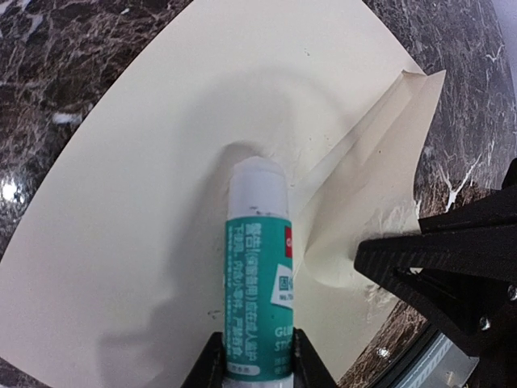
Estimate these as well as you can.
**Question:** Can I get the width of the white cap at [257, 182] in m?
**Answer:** About 0.019 metres

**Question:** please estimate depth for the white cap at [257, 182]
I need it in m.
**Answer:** About 0.090 metres

